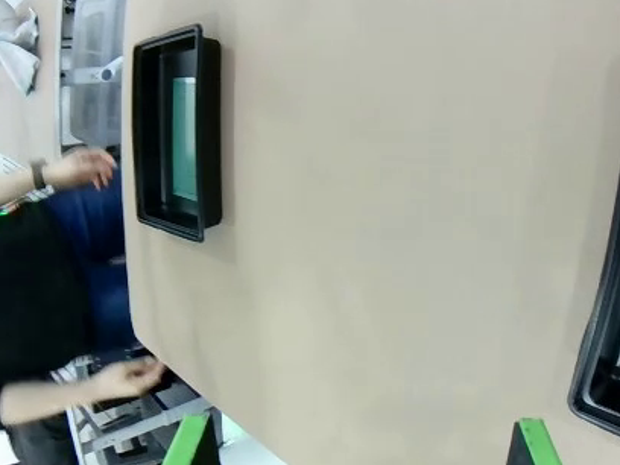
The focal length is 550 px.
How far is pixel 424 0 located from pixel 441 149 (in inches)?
3.56

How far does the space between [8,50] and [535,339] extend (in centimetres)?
179.9

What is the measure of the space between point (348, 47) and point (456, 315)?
0.613 ft

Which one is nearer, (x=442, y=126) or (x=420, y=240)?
(x=442, y=126)

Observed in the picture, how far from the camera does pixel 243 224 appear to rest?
1.542 ft

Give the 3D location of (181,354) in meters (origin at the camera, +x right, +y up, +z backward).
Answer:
(-0.151, -0.140, -0.613)

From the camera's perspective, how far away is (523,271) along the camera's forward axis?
276mm

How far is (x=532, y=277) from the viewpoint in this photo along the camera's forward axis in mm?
272

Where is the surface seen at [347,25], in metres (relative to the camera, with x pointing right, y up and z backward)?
(0.023, 0.139, -0.347)

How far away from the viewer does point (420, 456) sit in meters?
0.35

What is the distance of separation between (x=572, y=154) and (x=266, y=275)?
0.28m

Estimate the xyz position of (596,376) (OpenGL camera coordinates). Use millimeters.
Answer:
(134, -66, -225)

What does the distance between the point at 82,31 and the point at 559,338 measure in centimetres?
195.0

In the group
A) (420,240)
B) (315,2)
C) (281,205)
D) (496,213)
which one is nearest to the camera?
(496,213)

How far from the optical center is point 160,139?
55.5cm

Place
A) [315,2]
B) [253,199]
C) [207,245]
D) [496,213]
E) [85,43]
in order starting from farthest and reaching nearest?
[85,43] → [207,245] → [253,199] → [315,2] → [496,213]

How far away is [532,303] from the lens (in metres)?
0.27

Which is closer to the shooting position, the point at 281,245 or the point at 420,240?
the point at 420,240

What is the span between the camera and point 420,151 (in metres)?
0.32

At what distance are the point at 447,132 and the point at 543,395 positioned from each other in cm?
15.9

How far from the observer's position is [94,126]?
5.730ft

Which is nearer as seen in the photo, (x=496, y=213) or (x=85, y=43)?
(x=496, y=213)

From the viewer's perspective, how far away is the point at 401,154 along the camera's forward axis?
1.080ft
